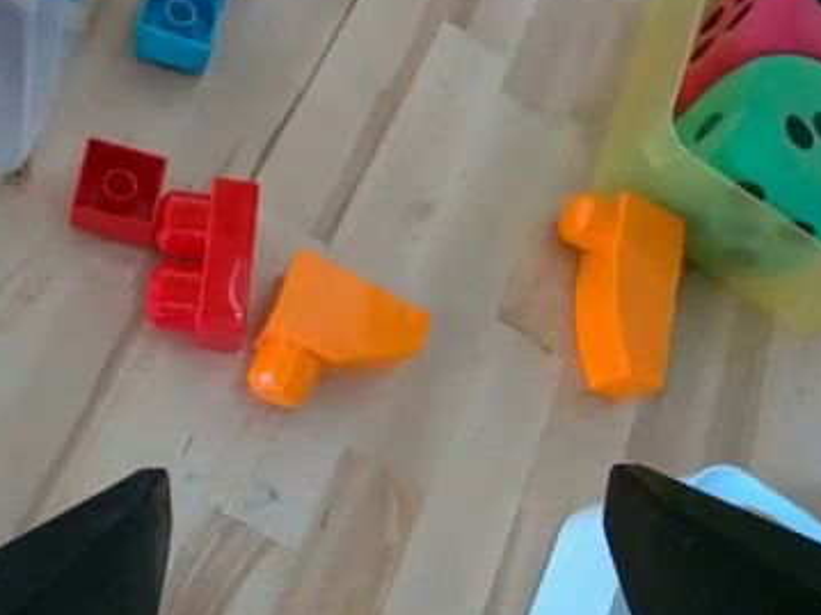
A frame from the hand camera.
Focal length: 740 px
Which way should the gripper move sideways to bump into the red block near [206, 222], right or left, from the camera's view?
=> Left.
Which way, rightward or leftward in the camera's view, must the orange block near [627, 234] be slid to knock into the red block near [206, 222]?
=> Leftward.
